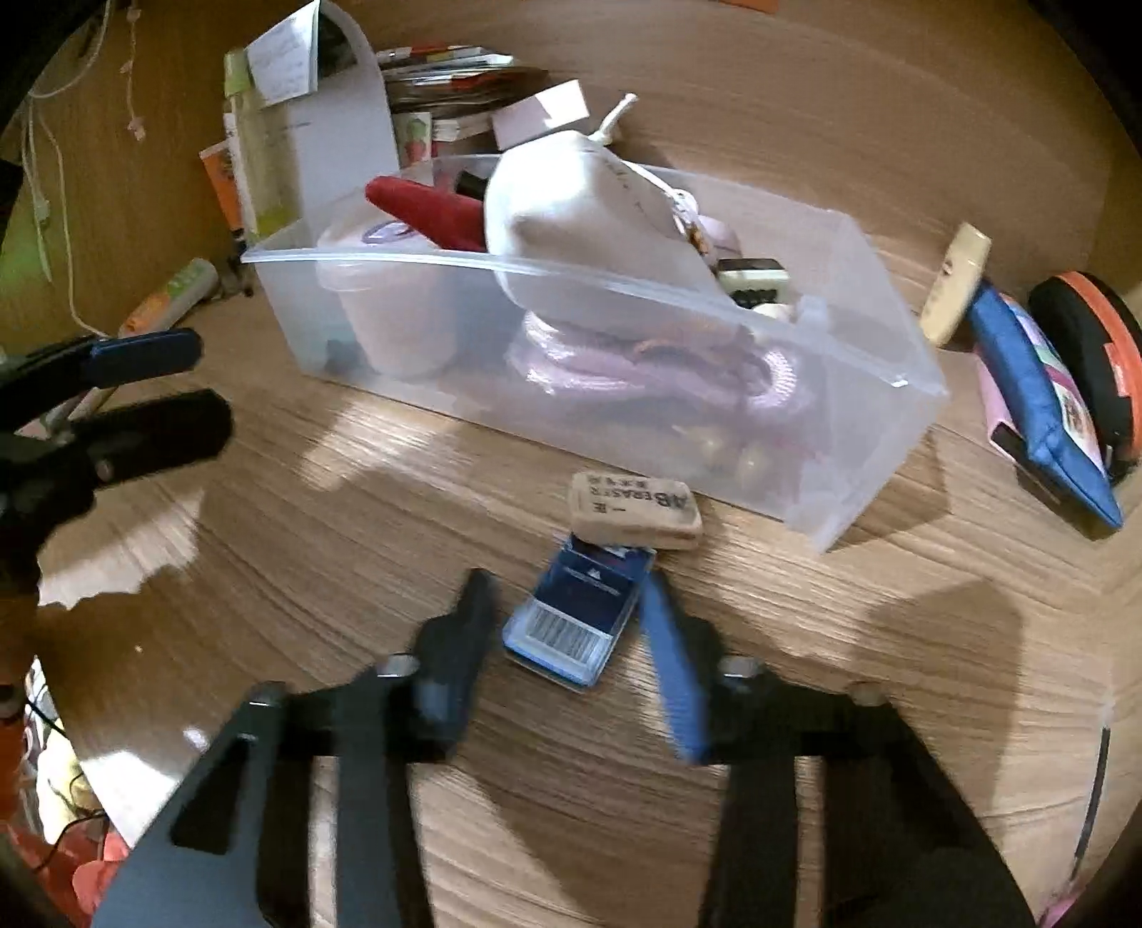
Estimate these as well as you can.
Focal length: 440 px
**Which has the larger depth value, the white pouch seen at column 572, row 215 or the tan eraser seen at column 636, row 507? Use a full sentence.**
When the white pouch seen at column 572, row 215 and the tan eraser seen at column 636, row 507 are compared by camera distance, the farther is the tan eraser.

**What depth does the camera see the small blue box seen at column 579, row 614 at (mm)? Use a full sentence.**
The depth of the small blue box seen at column 579, row 614 is 119 mm.

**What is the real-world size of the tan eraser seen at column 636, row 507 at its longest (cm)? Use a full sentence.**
The longest side of the tan eraser seen at column 636, row 507 is approximately 4.2 cm.

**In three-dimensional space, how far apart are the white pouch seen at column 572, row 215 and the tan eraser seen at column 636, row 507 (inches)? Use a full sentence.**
The Euclidean distance from the white pouch seen at column 572, row 215 to the tan eraser seen at column 636, row 507 measures 3.3 in.

